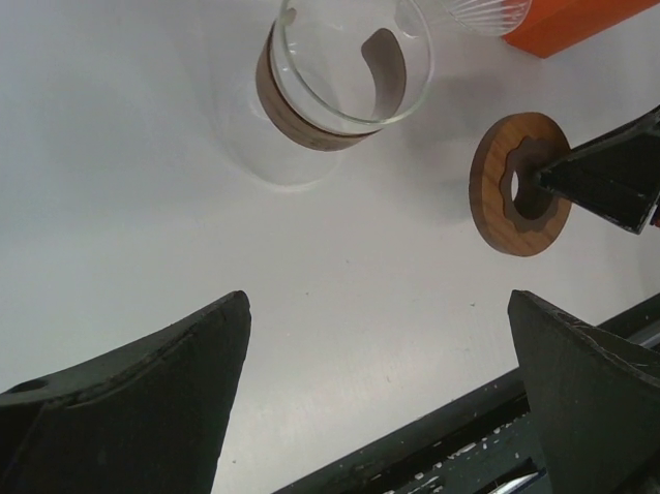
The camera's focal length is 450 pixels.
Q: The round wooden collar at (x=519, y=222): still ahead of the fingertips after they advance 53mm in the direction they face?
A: yes
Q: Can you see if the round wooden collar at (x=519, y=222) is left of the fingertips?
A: no
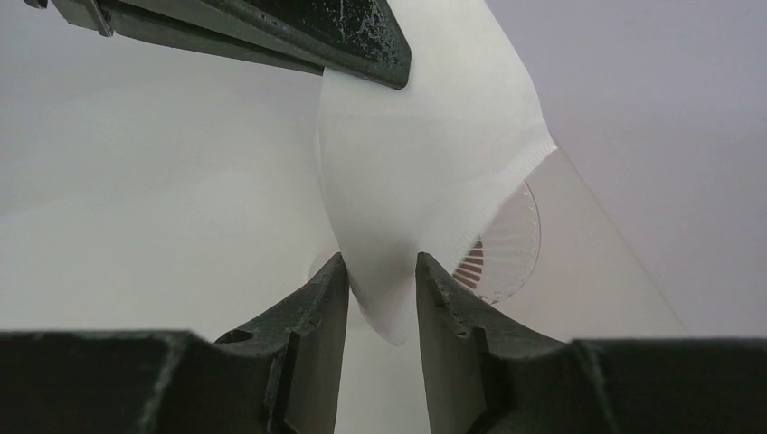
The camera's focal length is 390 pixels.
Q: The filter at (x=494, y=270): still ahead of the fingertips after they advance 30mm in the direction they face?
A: yes
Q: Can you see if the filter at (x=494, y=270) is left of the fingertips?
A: no
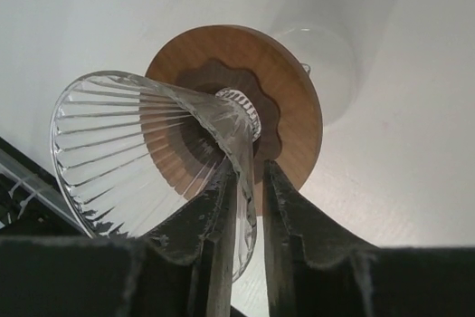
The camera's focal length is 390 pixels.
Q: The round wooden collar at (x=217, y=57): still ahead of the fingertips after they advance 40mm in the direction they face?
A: yes
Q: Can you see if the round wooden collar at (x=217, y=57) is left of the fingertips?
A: yes
